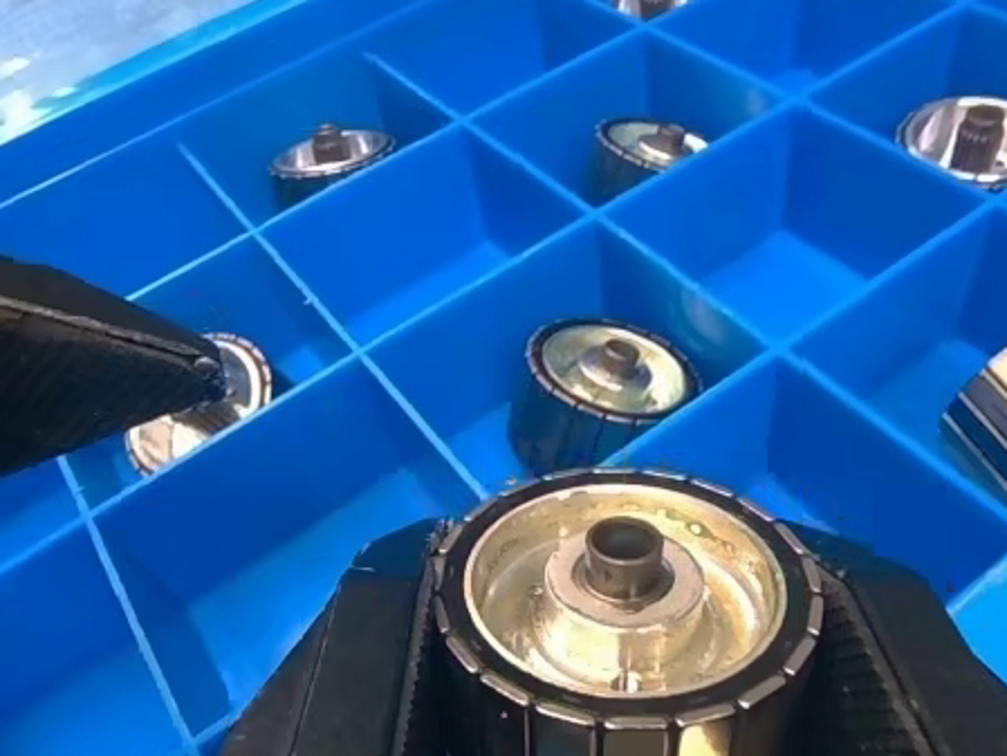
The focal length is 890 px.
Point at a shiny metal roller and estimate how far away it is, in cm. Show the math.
Pixel: (629, 615)
Opposite edges: (447, 672), (804, 672)
Size in pixels = 804 - 447 = 357 px
Physical size ≈ 2.9 cm
Depth = focal length · physical size / size in pixels = 890 · 2.9 / 357 = 7.2 cm
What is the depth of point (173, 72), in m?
0.20
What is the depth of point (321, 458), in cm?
16.5
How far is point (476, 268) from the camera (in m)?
0.21
